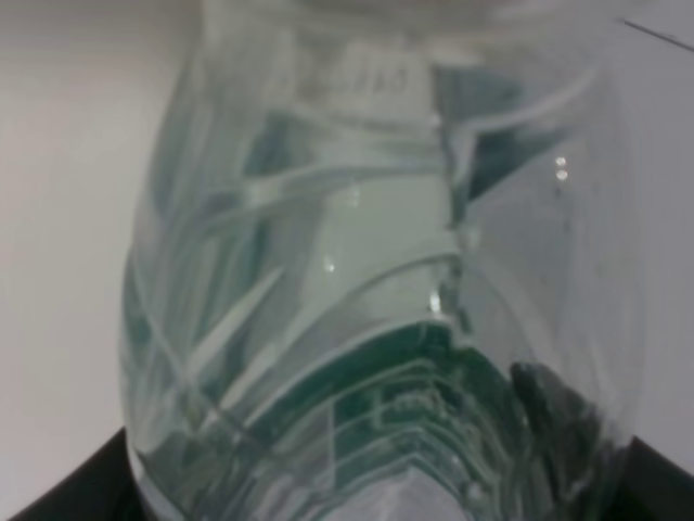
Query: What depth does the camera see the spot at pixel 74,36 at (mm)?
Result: 201
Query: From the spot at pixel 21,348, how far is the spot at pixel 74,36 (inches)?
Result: 4.3
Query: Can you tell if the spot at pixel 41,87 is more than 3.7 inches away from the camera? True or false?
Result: True.
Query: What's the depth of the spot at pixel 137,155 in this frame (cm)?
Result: 24.1
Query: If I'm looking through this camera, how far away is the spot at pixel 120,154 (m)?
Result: 0.234
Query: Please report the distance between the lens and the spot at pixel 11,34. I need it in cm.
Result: 18.6
